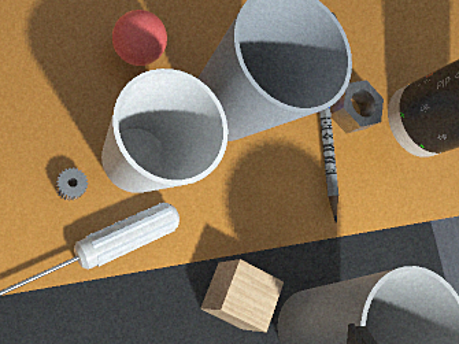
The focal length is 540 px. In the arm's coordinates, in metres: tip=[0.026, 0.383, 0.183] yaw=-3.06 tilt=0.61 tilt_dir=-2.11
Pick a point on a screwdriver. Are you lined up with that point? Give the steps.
Screwdriver: pixel (107, 244)
Going straight down, the gripper lands at: (60, 312)
Offset right in the image ≈ 0.024 m
Offset up in the image ≈ 0.044 m
Image right, in the arm's axes = (cos(yaw), sin(yaw)) = (cos(-3.06), sin(-3.06)) = (-0.997, -0.082)
Image up, in the arm's axes = (-sin(yaw), cos(yaw)) = (0.082, -0.997)
Move = offset right · image right + offset up · image up = 0.024 · (-0.997, -0.082) + 0.044 · (0.082, -0.997) = (-0.020, -0.046) m
New position = tip + move = (0.026, 0.383) + (-0.020, -0.046) = (0.006, 0.337) m
Length of the move = √((-0.020)² + (-0.046)²) = 0.050 m
Lined up (within 0.02 m)? 0.050 ≥ 0.02, so no
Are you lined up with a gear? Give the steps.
Gear: pixel (76, 180)
Going straight down, the gripper lands at: (60, 312)
Offset right in the image ≈ 0.001 m
Offset up in the image ≈ 0.086 m
Image right, in the arm's axes = (cos(yaw), sin(yaw)) = (cos(-3.06), sin(-3.06)) = (-0.997, -0.082)
Image up, in the arm's axes = (-sin(yaw), cos(yaw)) = (0.082, -0.997)
Move = offset right · image right + offset up · image up = 0.001 · (-0.997, -0.082) + 0.086 · (0.082, -0.997) = (0.006, -0.086) m
New position = tip + move = (0.026, 0.383) + (0.006, -0.086) = (0.032, 0.297) m
Length of the move = √(0.006² + (-0.086)²) = 0.086 m
Lined up (within 0.02 m)? 0.086 ≥ 0.02, so no
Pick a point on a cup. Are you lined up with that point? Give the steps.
Cup: pixel (163, 132)
Going straight down, the gripper lands at: (60, 312)
Offset right in the image ≈ 0.060 m
Offset up in the image ≈ 0.128 m
Image right, in the arm's axes = (cos(yaw), sin(yaw)) = (cos(-3.06), sin(-3.06)) = (-0.997, -0.082)
Image up, in the arm's axes = (-sin(yaw), cos(yaw)) = (0.082, -0.997)
Move = offset right · image right + offset up · image up = 0.060 · (-0.997, -0.082) + 0.128 · (0.082, -0.997) = (-0.049, -0.133) m
New position = tip + move = (0.026, 0.383) + (-0.049, -0.133) = (-0.023, 0.250) m
Length of the move = √((-0.049)² + (-0.133)²) = 0.142 m
Lined up (within 0.02 m)? 0.142 ≥ 0.02, so no
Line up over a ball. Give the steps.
Ball: pixel (139, 37)
Going straight down, the gripper lands at: (60, 312)
Offset right in the image ≈ 0.032 m
Offset up in the image ≈ 0.186 m
Image right, in the arm's axes = (cos(yaw), sin(yaw)) = (cos(-3.06), sin(-3.06)) = (-0.997, -0.082)
Image up, in the arm's axes = (-sin(yaw), cos(yaw)) = (0.082, -0.997)
Move = offset right · image right + offset up · image up = 0.032 · (-0.997, -0.082) + 0.186 · (0.082, -0.997) = (-0.017, -0.188) m
New position = tip + move = (0.026, 0.383) + (-0.017, -0.188) = (0.009, 0.195) m
Length of the move = √((-0.017)² + (-0.188)²) = 0.189 m
Lined up already (within 0.02 m)? 0.189 ≥ 0.02, so no
